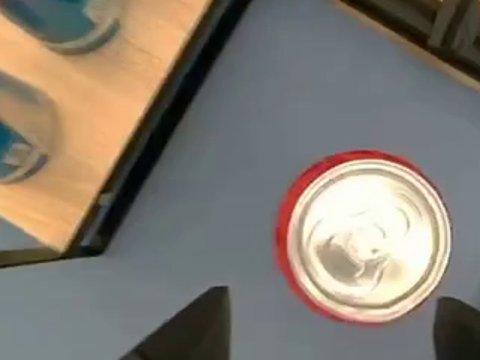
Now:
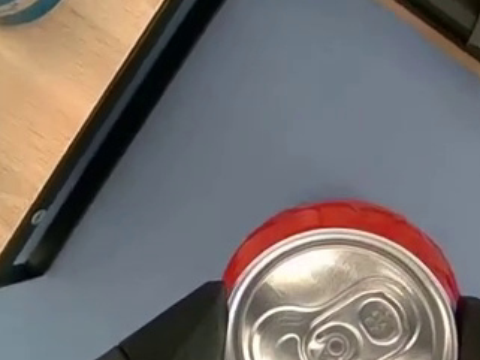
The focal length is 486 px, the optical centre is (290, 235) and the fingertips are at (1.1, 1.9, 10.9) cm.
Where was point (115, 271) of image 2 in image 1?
[164, 246]
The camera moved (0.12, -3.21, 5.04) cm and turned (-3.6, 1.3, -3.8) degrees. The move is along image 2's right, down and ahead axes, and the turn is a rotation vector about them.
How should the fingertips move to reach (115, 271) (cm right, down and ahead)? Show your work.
Match in image 1: (164, 246)
Lens distortion: small
Without the rotation = (164, 246) rotated by (3.6, -1.3, 3.8) degrees = (153, 207)
Shift in y = 207 - 271 = -64 px
Pixels from centre = 207 - 235 = -28 px
Depth = (focal length * move down - pixels from centre * move ahead) / shift = (486 * (-3.21) - (-28) * 5.04) / (-64) = (-1560.06 - (-141.12)) / (-64) = -1418.94 / (-64) = 22.2 cm
Right of the camera = (x - centre x) * depth / focal length = (115 - 290) * 22.2 / 486 = -8.0 cm
Down from the camera = (y - centre y) * depth / focal length = (271 - 235) * 22.2 / 486 = 1.6 cm
From the fingertips = (right, down, depth) - fingertips = (-8.0, 1.6, 22.2) - (1.1, 1.9, 10.9) = (-9.1, -0.3, 11.3) cm
Between the fingers? no
